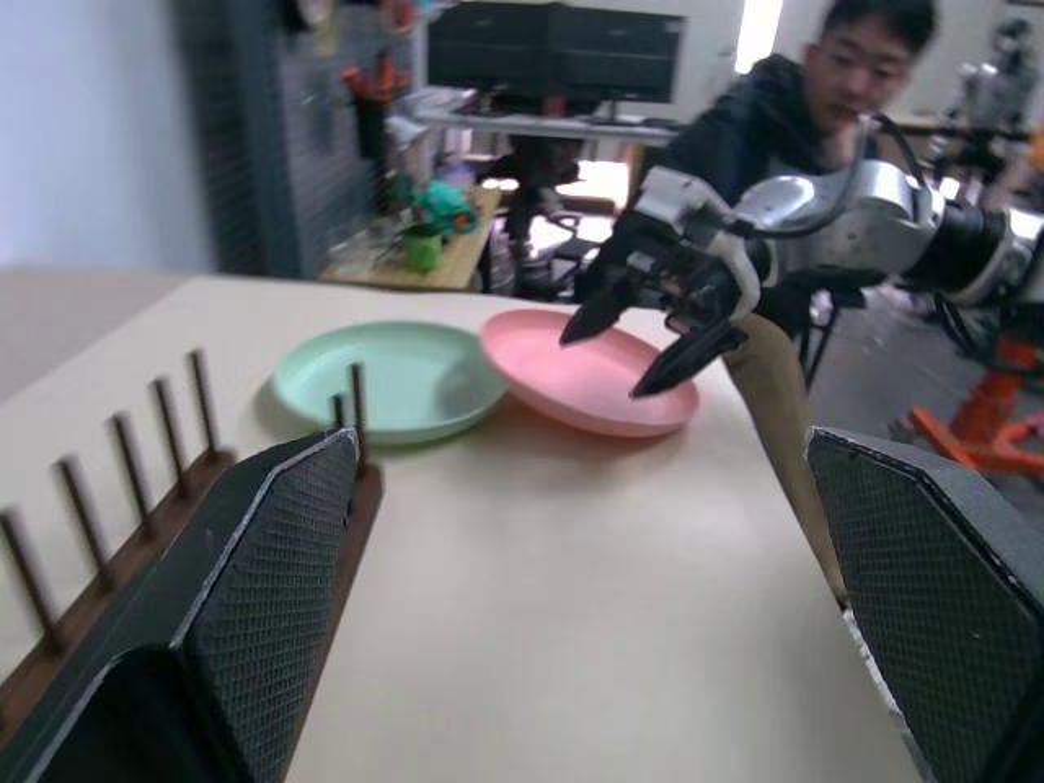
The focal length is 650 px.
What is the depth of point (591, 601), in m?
0.339
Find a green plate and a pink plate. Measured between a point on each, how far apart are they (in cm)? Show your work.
Green plate: pixel (429, 379), depth: about 53.4 cm
Pink plate: pixel (578, 384), depth: about 53.4 cm
Offset across the image: about 12.2 cm
Depth offset = 53.4 - 53.4 = 0.0 cm
Distance = sqrt(offset across the image^2 + depth offset^2) = sqrt(12.2^2 + 0.0^2) = 12.2 cm
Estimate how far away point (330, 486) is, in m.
0.091
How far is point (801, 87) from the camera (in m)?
0.906
